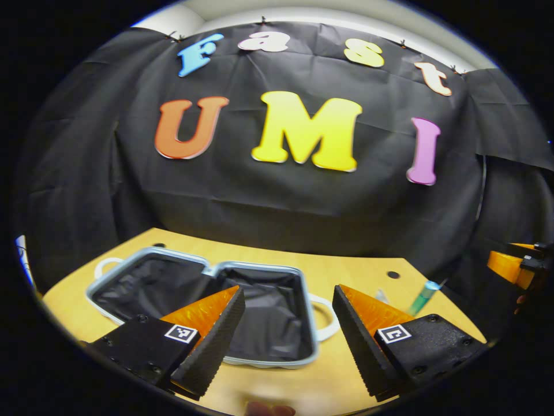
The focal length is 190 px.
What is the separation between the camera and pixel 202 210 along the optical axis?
63.2 cm

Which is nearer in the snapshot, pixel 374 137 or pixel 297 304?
pixel 297 304

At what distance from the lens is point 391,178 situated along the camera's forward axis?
0.552m

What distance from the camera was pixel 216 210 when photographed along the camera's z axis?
2.060ft

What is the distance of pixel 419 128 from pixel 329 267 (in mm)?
705

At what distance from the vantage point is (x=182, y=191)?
621mm

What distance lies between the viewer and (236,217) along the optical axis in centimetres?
62.8

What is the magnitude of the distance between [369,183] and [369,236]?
0.734ft

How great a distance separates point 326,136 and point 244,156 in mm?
283

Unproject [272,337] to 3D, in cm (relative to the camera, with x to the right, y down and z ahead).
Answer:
(-1.5, 25.7, 24.5)

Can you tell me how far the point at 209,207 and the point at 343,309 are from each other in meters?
0.609

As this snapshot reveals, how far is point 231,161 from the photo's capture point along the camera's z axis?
1.922 feet

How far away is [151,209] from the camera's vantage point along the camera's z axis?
25.55 inches

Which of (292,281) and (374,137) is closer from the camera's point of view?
(292,281)

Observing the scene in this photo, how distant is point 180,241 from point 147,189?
0.977ft

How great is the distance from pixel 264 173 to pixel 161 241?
47.4cm

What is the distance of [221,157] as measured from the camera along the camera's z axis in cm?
58.5

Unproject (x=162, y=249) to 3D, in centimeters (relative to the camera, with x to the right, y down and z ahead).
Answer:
(-32.6, 13.1, 43.1)

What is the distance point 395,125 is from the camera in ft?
1.666

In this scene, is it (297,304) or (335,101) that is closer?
(297,304)

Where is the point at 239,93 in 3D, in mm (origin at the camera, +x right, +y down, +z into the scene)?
(-149, -468, 530)
